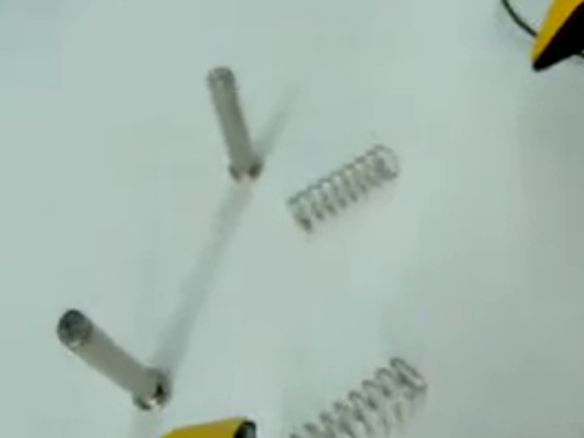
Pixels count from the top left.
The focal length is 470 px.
Q: Depth-wise, which is further back, the spot at (x=67, y=333) or the spot at (x=510, y=159)? Return JSON.
A: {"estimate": "spot at (x=510, y=159)"}
Q: Pick the nearer of the spot at (x=225, y=128) and the spot at (x=393, y=91). Return JSON.
A: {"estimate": "spot at (x=225, y=128)"}
Q: What's the depth of the spot at (x=150, y=421) in this frame, in m? Roughly is fine. Return JSON.
A: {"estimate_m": 0.16}
Q: Depth reading at the spot at (x=230, y=207), in m? Roughly is fine. Return JSON.
A: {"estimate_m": 0.22}
Q: Say the depth of the spot at (x=413, y=366). In m, please. Roughly is fine. Return JSON.
A: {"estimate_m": 0.16}
